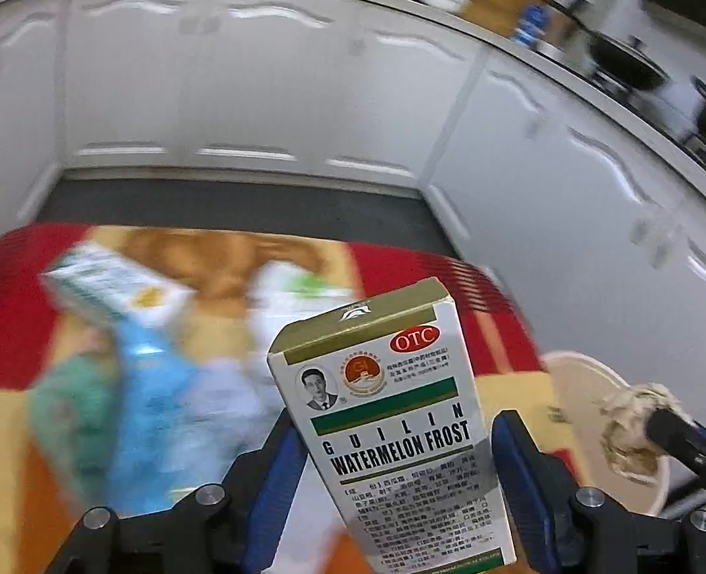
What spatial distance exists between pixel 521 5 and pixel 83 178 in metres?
1.780

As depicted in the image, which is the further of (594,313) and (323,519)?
(594,313)

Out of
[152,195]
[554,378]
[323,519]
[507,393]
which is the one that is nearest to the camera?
[323,519]

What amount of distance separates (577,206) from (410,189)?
0.810 m

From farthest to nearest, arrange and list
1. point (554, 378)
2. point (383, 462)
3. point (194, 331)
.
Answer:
1. point (554, 378)
2. point (194, 331)
3. point (383, 462)

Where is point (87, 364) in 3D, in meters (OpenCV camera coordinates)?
(-0.156, 0.040, 0.195)

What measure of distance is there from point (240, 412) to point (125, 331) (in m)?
0.086

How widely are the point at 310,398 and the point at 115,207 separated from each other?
4.329 ft

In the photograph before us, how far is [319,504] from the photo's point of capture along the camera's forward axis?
7.32 inches

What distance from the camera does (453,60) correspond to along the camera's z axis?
120.8 centimetres

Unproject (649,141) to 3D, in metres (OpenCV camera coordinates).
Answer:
(0.605, -0.326, 0.641)

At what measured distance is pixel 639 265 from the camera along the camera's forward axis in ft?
2.307

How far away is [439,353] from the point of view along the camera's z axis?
0.098m

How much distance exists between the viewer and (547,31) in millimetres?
1269

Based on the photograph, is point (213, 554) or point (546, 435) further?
point (546, 435)

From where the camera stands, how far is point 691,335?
0.572 m

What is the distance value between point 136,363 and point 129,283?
0.095 meters

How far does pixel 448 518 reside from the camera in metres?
0.105

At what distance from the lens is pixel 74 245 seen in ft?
1.047

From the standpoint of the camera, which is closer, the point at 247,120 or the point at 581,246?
the point at 581,246

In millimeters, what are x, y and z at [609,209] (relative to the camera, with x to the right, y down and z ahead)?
(578, -192, 778)

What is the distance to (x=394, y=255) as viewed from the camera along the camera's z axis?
0.433 metres

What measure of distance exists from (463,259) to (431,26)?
80.6 cm
